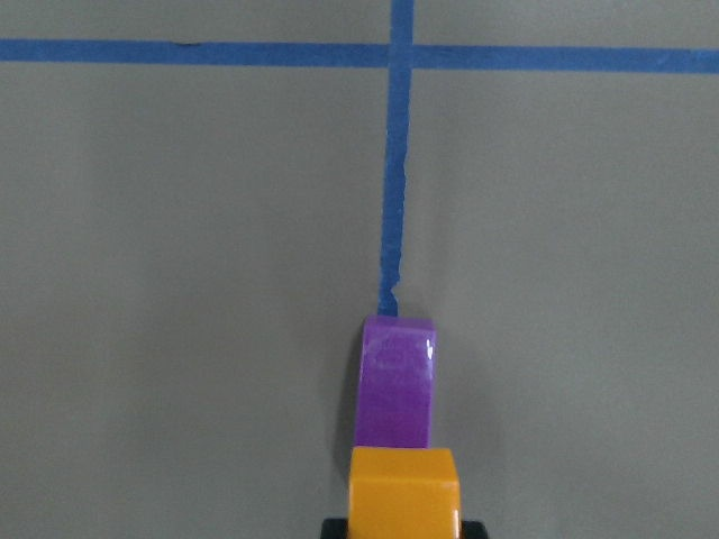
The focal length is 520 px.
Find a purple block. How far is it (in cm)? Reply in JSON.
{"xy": [396, 382], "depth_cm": 21.2}
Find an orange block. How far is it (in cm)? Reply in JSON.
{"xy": [402, 492], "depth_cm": 14.5}
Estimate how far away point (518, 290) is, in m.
0.234
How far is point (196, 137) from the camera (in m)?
0.237
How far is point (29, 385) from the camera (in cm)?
26.0
